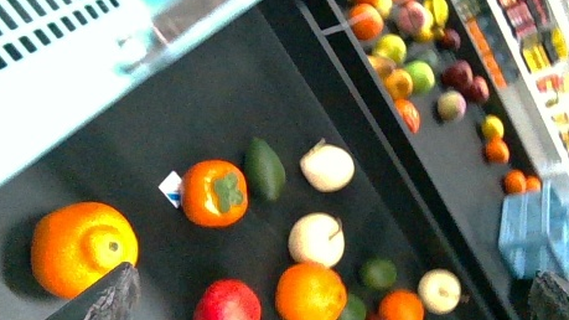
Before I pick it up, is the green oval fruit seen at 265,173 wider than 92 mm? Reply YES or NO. NO
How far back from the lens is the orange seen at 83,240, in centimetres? 43.1 cm
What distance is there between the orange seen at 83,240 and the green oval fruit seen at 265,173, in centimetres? 31.5 cm
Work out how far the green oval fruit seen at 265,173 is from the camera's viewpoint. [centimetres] 70.2 cm
